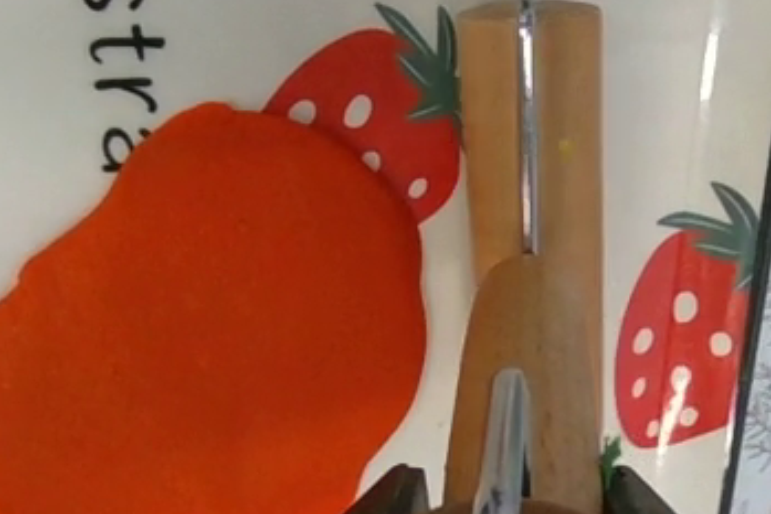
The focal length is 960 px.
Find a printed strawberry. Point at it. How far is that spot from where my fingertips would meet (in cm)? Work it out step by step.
Where the fingertips would meet: at (509, 486), depth ≈ 14.9 cm
Printed strawberry: at (372, 91), depth ≈ 20.8 cm
Forward = object depth − fingertip depth = 20.8 − 14.9 = 5.9 cm
Right of the fingertips ≈ -3.0 cm
Down from the fingertips ≈ -7.9 cm
Distance = √(forward² + right² + down²) = √(5.9² + (-3.0)² + (-7.9)²) = 10.3 cm
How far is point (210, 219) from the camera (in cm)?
20.2
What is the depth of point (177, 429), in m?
0.22
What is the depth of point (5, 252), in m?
0.19
